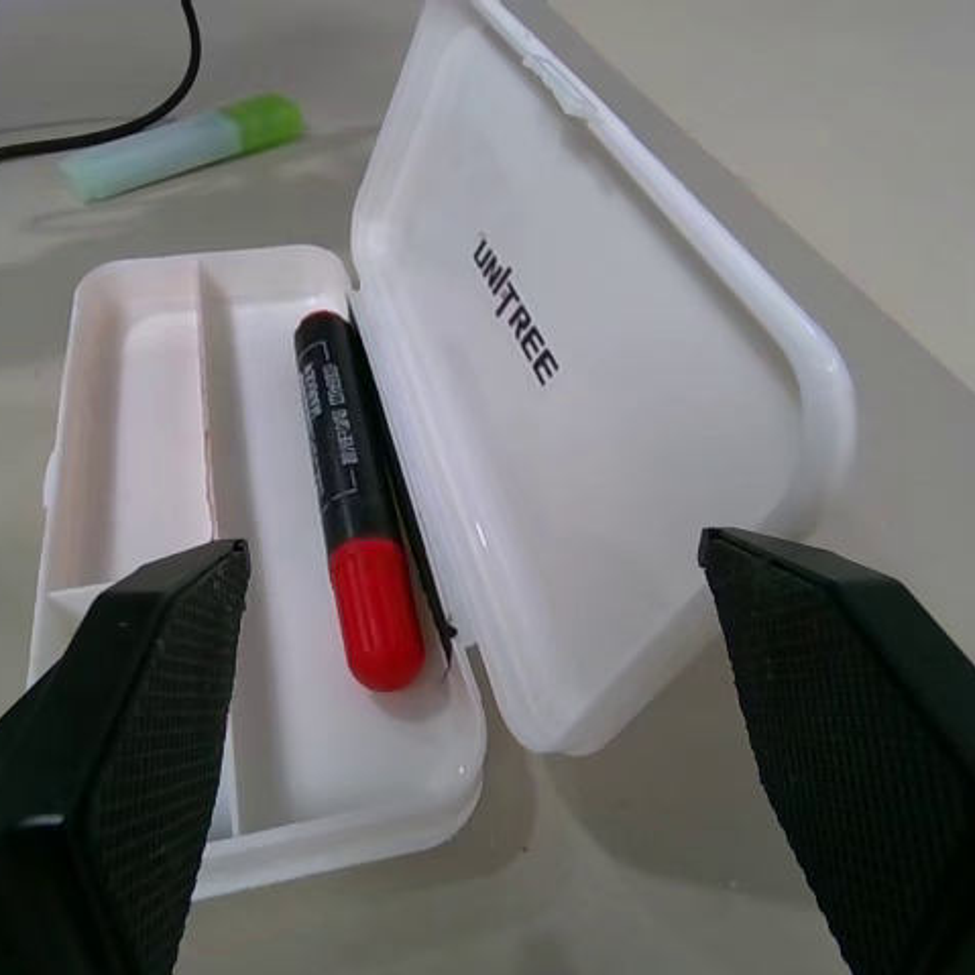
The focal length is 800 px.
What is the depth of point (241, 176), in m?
0.329
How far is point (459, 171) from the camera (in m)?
0.197
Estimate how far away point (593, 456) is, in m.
0.135
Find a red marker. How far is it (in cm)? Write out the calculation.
Pixel: (349, 497)
Edges: (320, 507), (395, 495)
Apparent size = sqrt((395 - 320)**2 + (507 - 495)**2) = 76 px
Physical size ~ 1.7 cm
Distance from the camera = focal length * physical size / apparent size = 800 * 1.7 / 76 = 17.9 cm
